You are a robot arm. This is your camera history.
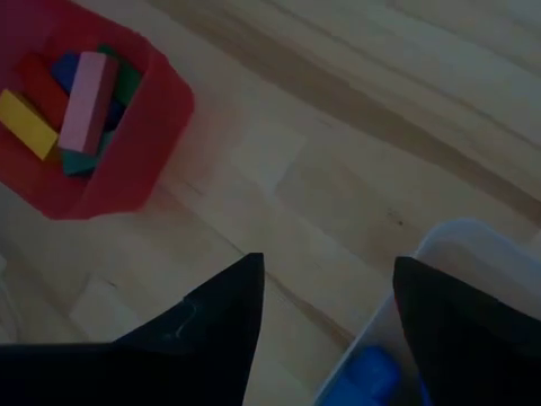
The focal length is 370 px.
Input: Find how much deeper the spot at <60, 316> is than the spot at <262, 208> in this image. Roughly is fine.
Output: roughly 2 inches
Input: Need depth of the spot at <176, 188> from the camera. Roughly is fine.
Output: roughly 11 inches
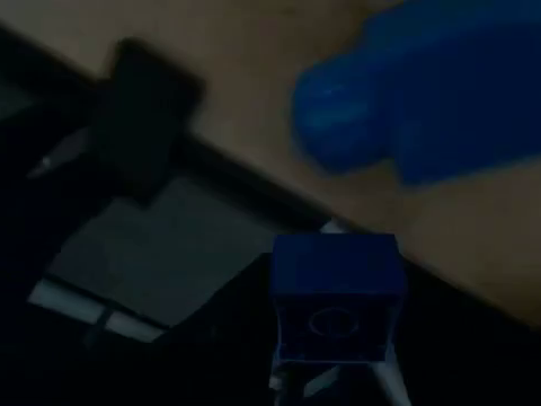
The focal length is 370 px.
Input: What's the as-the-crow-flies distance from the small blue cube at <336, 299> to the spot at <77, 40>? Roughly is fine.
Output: roughly 4 inches
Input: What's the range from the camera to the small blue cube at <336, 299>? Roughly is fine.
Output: roughly 3 inches
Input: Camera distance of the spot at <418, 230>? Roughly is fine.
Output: roughly 5 inches
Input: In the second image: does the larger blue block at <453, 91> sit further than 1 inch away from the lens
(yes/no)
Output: yes
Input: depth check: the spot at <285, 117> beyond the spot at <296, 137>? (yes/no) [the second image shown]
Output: yes
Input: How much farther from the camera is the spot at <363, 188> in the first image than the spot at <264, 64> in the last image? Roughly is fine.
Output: 6 inches
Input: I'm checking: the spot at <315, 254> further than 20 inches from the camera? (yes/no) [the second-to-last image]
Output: no
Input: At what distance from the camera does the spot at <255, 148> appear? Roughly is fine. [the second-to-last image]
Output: roughly 11 inches
